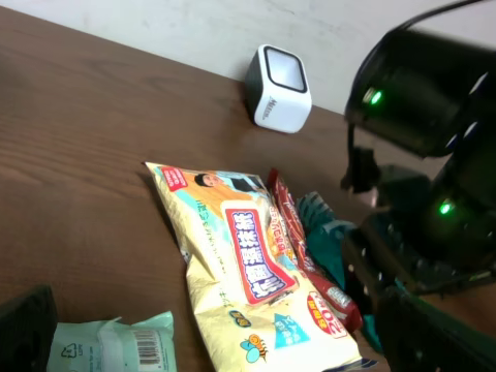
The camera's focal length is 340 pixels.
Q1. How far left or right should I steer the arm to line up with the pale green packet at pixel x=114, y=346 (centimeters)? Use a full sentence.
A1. The side offset from the fingertips to the pale green packet at pixel x=114, y=346 works out to 5.7 cm left.

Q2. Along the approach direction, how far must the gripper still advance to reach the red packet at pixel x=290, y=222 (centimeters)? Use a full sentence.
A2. The forward offset of the red packet at pixel x=290, y=222 from the gripper's fingertips along the approach axis is 20.4 cm.

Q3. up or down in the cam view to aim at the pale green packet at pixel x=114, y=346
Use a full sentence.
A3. Aiming the end effector at the pale green packet at pixel x=114, y=346 requires, in the camera image, a move down.

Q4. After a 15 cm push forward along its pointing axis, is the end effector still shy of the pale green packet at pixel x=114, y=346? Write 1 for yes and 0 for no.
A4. 0

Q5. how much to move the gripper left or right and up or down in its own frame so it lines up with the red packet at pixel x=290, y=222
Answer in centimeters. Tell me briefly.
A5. Shift 7.4 cm right and 10.1 cm down.

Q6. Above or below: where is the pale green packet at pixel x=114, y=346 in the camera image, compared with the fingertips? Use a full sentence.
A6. In the camera image, the pale green packet at pixel x=114, y=346 is below the fingertips.

